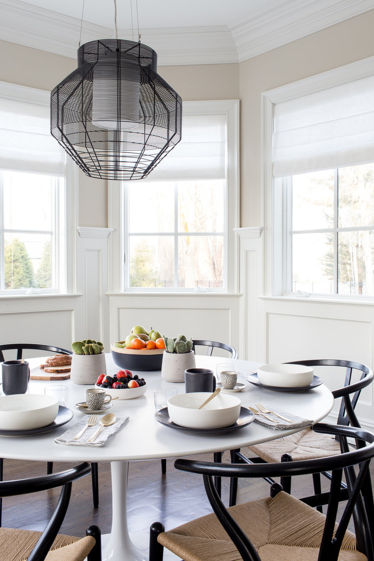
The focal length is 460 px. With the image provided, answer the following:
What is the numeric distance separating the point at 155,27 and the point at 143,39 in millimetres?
160

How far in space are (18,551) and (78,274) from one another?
273 centimetres

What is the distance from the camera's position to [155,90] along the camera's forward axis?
1730 millimetres

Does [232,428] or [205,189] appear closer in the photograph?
[232,428]

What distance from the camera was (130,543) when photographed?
1.83m

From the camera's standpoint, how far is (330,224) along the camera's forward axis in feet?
11.2

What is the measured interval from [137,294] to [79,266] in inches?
20.7

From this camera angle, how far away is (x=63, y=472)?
1.09 metres

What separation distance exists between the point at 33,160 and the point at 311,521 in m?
3.16

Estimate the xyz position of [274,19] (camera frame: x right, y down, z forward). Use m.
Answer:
(0.65, -1.92, 3.42)

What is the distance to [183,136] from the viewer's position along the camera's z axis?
12.8ft

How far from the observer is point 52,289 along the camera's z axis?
3747 millimetres

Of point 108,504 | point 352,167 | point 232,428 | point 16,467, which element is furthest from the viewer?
point 352,167

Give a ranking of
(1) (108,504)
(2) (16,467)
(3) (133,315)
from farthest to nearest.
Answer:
(3) (133,315) → (2) (16,467) → (1) (108,504)

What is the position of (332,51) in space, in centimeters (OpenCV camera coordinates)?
(101, -158, 320)

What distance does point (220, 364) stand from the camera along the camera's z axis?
1802 millimetres

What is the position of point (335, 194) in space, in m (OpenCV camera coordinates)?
(1.07, -0.62, 3.36)

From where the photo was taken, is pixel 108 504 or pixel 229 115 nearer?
pixel 108 504

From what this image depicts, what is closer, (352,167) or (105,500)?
(105,500)

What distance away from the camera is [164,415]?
4.47 feet

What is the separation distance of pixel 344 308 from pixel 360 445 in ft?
6.33

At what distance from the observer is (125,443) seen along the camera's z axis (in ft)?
3.95

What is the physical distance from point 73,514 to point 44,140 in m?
2.68
